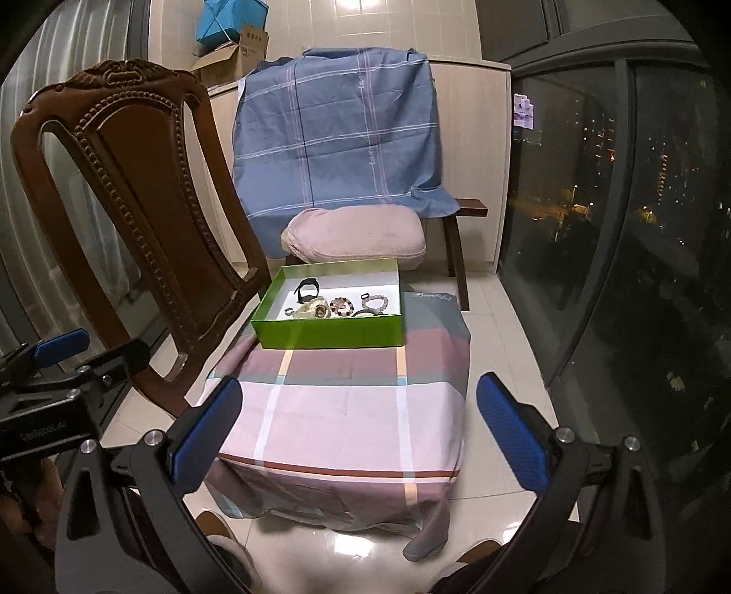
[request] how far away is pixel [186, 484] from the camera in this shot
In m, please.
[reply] 0.058 m
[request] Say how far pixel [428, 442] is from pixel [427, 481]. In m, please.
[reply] 0.059 m
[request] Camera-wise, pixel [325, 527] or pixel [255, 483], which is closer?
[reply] pixel [255, 483]
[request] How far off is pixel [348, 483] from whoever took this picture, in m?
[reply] 0.307 m
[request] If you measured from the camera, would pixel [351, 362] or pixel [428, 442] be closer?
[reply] pixel [428, 442]
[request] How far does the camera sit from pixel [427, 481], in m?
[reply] 0.294 m
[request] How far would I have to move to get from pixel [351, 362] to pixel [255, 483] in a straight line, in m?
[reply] 0.281 m
